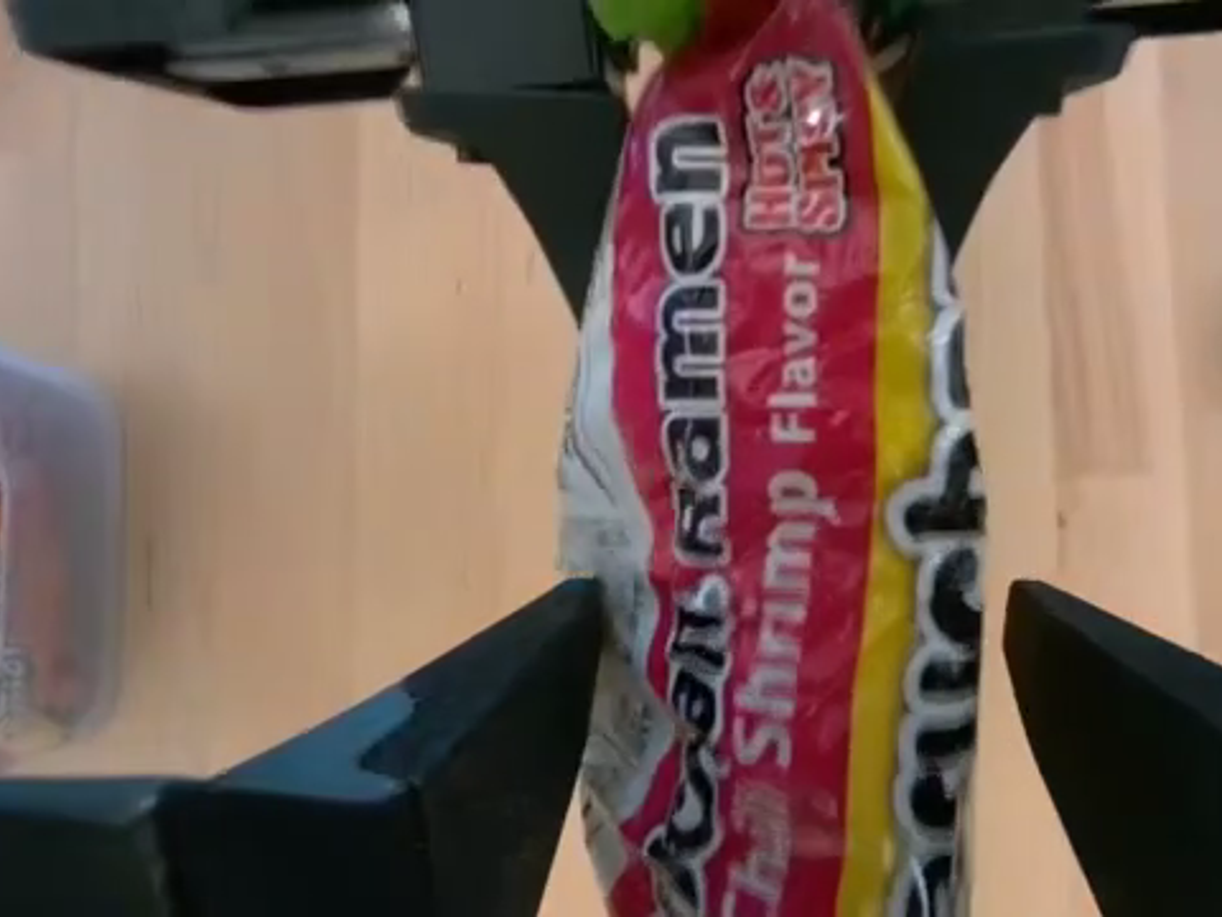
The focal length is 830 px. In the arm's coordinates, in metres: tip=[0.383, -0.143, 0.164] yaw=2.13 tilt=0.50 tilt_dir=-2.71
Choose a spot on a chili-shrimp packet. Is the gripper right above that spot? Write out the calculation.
Chili-shrimp packet: at (780, 459)
Spot straight below the gripper: (798, 609)
Gap right in the image ≈ -0.005 m
Gap up in the image ≈ 0.016 m
Image right, in the arm's axes = (cos(yaw), sin(yaw)) = (cos(2.13), sin(2.13)) = (-0.531, 0.848)
Image up, in the arm's axes = (-sin(yaw), cos(yaw)) = (-0.848, -0.531)
Move = gap right × image right + gap up × image up = -0.005 × (-0.531, 0.848) + 0.016 × (-0.848, -0.531) = (-0.011, -0.013) m
New position = tip + move = (0.383, -0.143) + (-0.011, -0.013) = (0.372, -0.156) m
Distance to move = √((-0.011)² + (-0.013)²) = 0.017 m
Lined up (within 0.02 m)? 0.017 < 0.02, so yes
